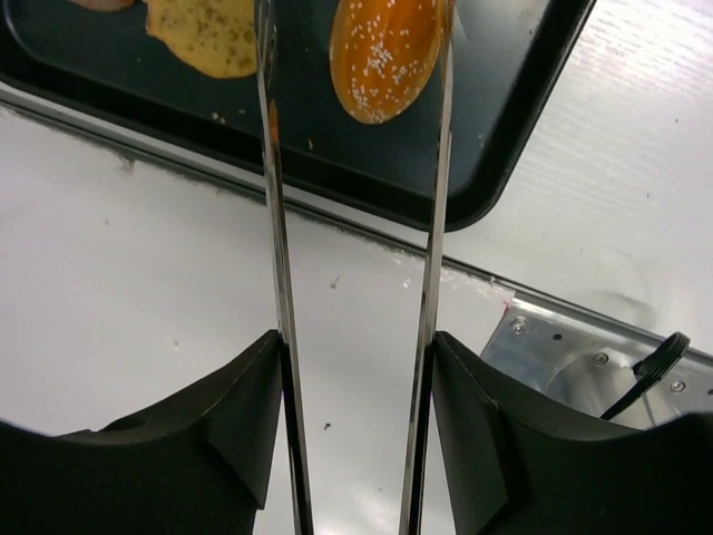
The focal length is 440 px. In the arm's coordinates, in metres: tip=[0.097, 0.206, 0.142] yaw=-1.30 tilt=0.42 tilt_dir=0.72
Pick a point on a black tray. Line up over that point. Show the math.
Black tray: at (95, 64)
Where the gripper would land: (401, 201)
Gap right in the picture ≈ -0.199 m
Gap up in the picture ≈ 0.079 m
Picture right, in the arm's axes = (cos(yaw), sin(yaw)) = (cos(-1.30), sin(-1.30)) = (0.267, -0.964)
Picture up, in the arm's axes = (-sin(yaw), cos(yaw)) = (0.964, 0.267)
Move = gap right × picture right + gap up × picture up = -0.199 × (0.267, -0.964) + 0.079 × (0.964, 0.267) = (0.023, 0.213) m
New position = tip + move = (0.097, 0.206) + (0.023, 0.213) = (0.120, 0.419) m
Distance to move = √(0.023² + 0.213²) = 0.214 m
Lined up already (within 0.02 m)? 0.214 ≥ 0.02, so no
